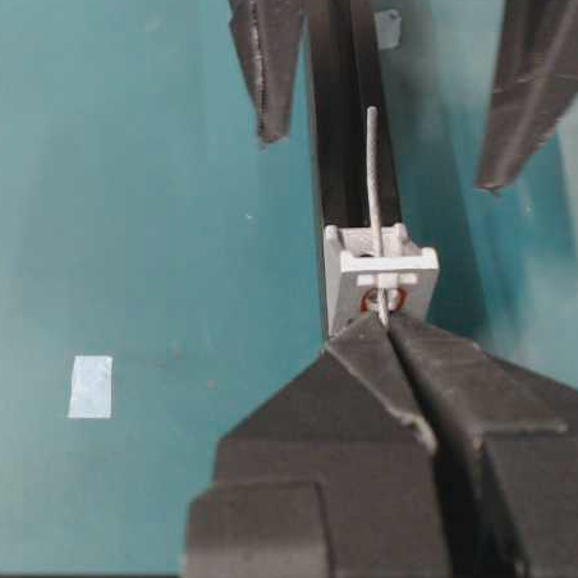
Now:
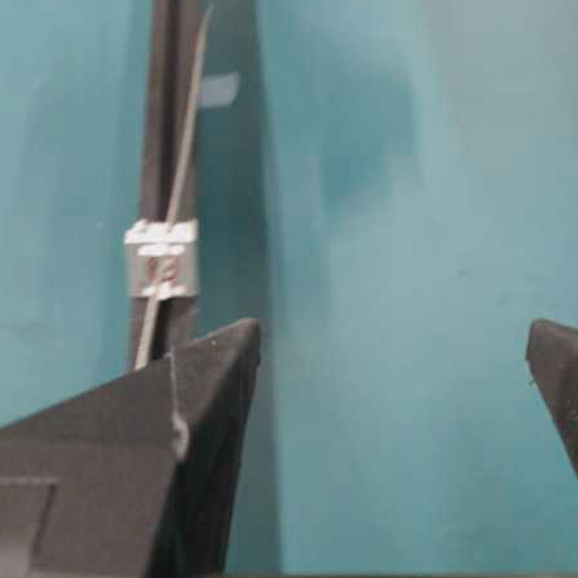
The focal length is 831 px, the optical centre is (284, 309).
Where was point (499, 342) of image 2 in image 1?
out of view
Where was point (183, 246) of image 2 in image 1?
[416, 274]
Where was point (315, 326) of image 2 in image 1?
[541, 350]
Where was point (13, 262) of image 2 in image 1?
[141, 270]
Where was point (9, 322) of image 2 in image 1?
[144, 353]
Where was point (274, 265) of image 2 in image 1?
[476, 265]
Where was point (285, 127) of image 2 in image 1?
[467, 76]
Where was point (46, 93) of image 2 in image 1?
[160, 41]
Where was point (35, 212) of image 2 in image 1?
[162, 201]
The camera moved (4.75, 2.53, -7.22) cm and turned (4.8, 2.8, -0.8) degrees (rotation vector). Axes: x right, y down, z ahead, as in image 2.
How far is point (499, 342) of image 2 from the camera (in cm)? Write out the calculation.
Same point in image 1: out of view, so can't triangulate
Depth by eye ~ 30.3 cm
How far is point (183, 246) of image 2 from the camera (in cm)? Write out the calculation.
Same point in image 1: (416, 274)
Lens distortion: small
With the camera's turn undone = (416, 274) rotated by (-4.8, -2.8, 0.8) degrees = (375, 345)
Shift in x = 375 - 183 = 192 px
Pixels from centre = 375 - 284 = 91 px
Depth = (focal length * move right - pixels from centre * move ahead) / shift = (831 * 4.75 - 91 * (-7.22)) / 192 = (3947.25 - (-657.02)) / 192 = 4604.27 / 192 = 24.0 cm
